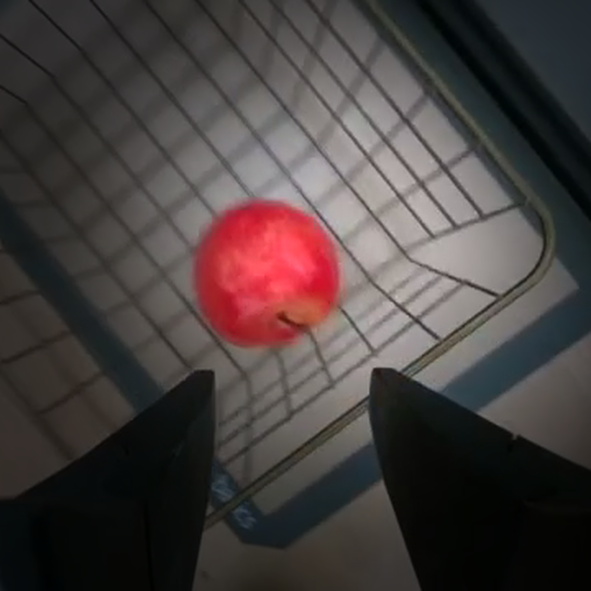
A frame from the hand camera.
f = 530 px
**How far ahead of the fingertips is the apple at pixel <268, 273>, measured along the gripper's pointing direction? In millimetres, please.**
162 millimetres

